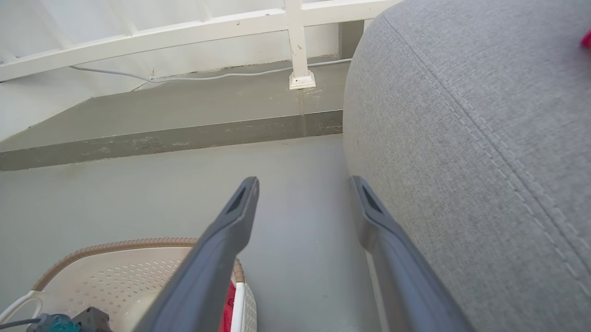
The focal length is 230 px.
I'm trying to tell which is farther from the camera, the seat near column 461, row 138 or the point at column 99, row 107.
The point at column 99, row 107
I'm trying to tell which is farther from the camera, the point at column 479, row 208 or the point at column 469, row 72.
The point at column 469, row 72
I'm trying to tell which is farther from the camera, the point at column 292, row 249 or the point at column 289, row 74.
The point at column 289, row 74
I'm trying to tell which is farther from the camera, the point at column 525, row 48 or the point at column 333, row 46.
The point at column 333, row 46
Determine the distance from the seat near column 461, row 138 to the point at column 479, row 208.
0.040 m
